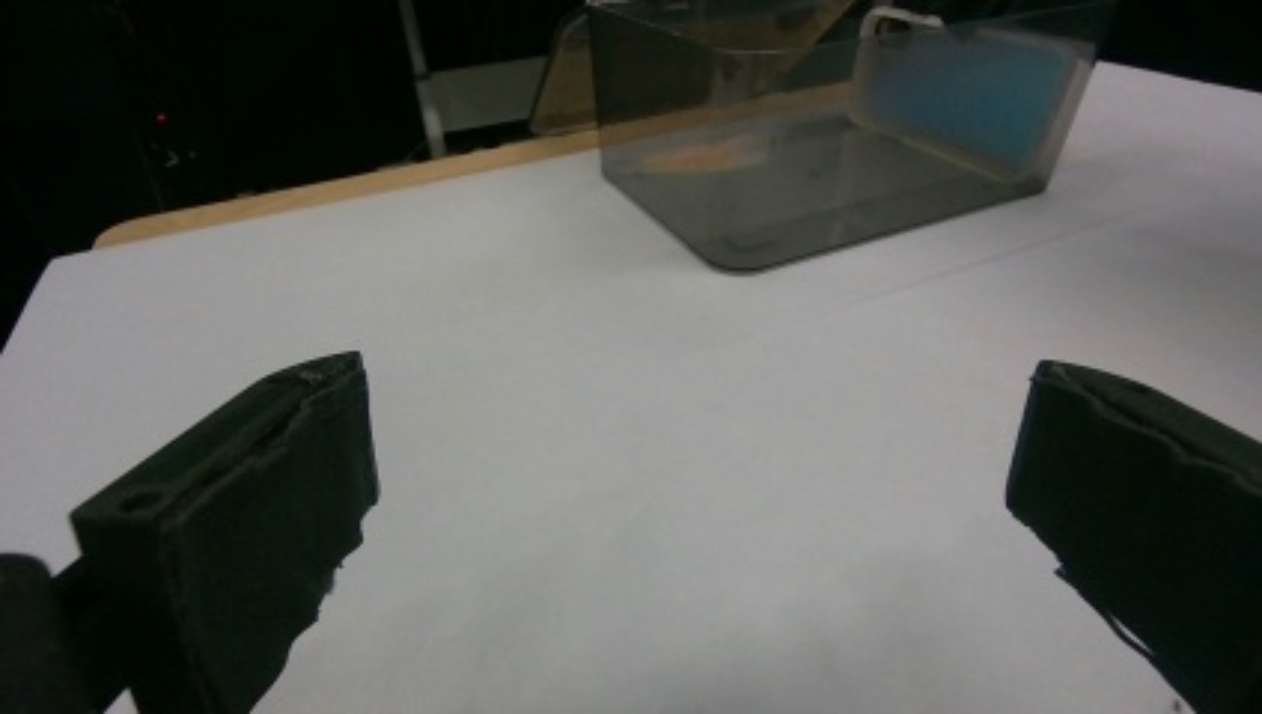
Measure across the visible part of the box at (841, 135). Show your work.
True size ~ 24.9 cm
Edges: (602, 135), (1064, 135)
Size in the image = 1064 - 602 = 462 px
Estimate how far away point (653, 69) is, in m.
0.301
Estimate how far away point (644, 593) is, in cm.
17.3
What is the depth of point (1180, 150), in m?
0.408
